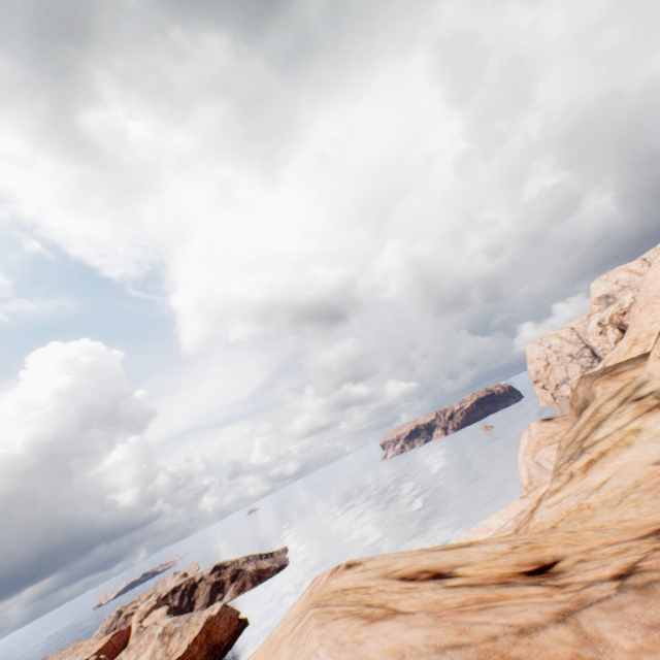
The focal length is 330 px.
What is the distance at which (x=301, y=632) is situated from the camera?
4.14 m

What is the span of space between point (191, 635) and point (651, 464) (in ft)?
274

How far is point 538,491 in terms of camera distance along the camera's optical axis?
18766mm

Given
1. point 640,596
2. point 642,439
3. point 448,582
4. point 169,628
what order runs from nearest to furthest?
1. point 640,596
2. point 448,582
3. point 642,439
4. point 169,628

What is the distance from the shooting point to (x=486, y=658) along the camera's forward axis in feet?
9.53

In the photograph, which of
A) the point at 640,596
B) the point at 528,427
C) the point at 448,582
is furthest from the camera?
the point at 528,427

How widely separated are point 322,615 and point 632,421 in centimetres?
1134

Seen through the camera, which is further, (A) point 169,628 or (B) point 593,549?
(A) point 169,628

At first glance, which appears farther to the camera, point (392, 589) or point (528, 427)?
point (528, 427)

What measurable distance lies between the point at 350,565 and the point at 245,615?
314ft

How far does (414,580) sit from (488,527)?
59.0 feet

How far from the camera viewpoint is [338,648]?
3.31m

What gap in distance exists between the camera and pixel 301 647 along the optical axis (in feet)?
12.3

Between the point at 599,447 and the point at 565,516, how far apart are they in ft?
14.0

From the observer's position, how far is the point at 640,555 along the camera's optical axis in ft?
13.2

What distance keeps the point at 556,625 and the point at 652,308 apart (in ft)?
82.9

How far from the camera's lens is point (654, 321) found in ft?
65.2

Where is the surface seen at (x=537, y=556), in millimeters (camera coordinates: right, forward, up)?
(3441, 5465, -3749)

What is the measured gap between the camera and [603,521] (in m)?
6.22

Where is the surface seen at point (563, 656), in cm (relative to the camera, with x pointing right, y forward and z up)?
(198, 279, -276)

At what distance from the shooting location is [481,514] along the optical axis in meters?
69.9

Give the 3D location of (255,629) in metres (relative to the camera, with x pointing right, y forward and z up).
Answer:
(-15.34, 67.69, -61.45)

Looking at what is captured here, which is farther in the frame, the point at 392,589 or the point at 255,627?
the point at 255,627
